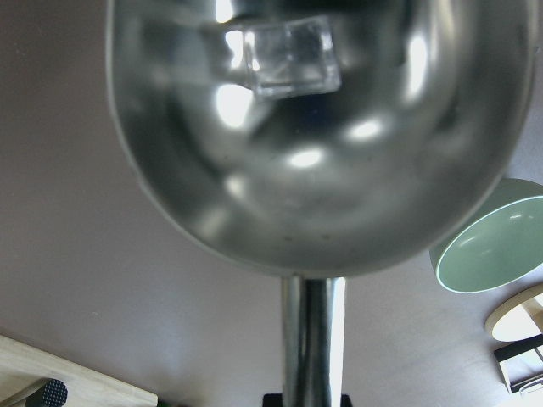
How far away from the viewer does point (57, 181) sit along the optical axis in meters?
0.299

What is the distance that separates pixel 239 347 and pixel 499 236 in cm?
33.4

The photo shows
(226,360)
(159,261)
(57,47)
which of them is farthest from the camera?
(226,360)

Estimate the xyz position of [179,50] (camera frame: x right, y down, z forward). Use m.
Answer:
(-0.029, -0.048, 0.124)

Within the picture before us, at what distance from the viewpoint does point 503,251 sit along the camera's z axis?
1.320ft

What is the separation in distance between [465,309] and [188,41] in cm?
56.2

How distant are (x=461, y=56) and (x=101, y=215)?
29.2cm

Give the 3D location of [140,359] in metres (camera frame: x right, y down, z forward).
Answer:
(-0.165, 0.196, 0.490)

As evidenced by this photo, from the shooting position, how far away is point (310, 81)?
0.137 m

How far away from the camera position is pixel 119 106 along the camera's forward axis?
0.111 meters

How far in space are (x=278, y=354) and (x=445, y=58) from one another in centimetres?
48.8

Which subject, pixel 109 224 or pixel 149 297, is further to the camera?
pixel 149 297

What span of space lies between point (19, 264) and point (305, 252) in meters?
0.336

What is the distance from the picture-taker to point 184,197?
10.8cm

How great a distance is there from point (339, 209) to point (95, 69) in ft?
0.664

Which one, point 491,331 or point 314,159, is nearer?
point 314,159

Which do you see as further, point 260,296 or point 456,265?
point 260,296

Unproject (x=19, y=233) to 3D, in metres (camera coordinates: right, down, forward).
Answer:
(-0.210, 0.026, 0.325)

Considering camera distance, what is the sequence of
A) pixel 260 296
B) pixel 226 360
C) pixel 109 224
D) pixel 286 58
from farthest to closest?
pixel 226 360, pixel 260 296, pixel 109 224, pixel 286 58

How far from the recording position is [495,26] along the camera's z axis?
118mm

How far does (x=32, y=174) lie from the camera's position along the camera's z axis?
11.43 inches

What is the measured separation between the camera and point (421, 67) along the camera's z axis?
0.138 meters

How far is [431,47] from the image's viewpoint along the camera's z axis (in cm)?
13.8
